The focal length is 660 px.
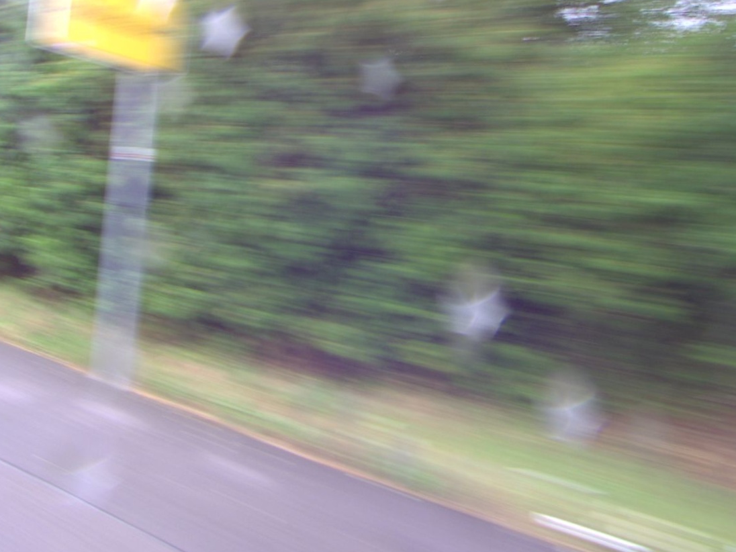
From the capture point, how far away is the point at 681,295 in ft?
18.1

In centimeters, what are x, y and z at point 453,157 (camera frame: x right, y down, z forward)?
(61, -82, 473)

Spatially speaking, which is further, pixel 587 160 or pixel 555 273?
pixel 555 273

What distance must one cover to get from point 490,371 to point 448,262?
86cm

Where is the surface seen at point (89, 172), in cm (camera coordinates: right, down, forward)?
(-271, -97, 636)

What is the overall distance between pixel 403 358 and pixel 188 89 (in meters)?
2.74

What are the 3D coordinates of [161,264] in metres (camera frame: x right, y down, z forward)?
(-1.90, -0.10, 6.05)

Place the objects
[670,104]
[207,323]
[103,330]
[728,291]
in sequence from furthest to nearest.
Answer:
1. [207,323]
2. [103,330]
3. [728,291]
4. [670,104]

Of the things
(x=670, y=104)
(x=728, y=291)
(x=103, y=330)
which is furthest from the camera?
(x=103, y=330)

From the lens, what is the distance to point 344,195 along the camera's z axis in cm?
491

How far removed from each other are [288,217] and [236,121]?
2.82 feet

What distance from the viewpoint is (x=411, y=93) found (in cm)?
509

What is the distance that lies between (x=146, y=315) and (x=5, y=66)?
2906 mm

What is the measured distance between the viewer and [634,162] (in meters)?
4.20

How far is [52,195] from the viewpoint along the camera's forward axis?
7076 mm

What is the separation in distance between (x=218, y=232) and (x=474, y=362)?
233 centimetres

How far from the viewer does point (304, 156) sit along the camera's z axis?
4851mm

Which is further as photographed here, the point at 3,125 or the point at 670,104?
the point at 3,125

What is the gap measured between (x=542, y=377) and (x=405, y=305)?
117 cm

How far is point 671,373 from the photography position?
5031 mm

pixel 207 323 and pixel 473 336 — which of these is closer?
pixel 473 336

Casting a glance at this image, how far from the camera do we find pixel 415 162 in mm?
4802

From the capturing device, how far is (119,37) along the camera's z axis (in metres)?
4.75
